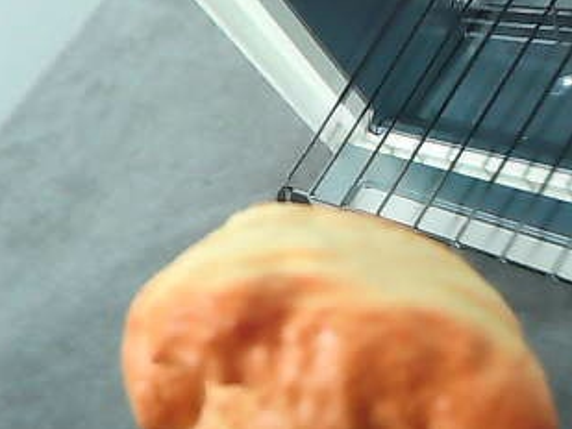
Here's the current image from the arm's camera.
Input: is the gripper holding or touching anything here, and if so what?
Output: can't tell, no gripper is clearly visible
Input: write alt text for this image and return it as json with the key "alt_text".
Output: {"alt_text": "close-up of a browned bread roll in front of a metal wire rack and an open white oven-like appliance on a grey surface"}
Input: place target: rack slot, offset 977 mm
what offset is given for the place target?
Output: 977 mm
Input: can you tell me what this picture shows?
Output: a golden-brown piece of bread fills the lower part of the view, in front of a wire rack sticking out of an open white appliance that looks like a small oven, on a grey surface.
Input: The surface at [428, 318] to the bread at [335, 418], how far? I need it in mm.
Output: 14 mm
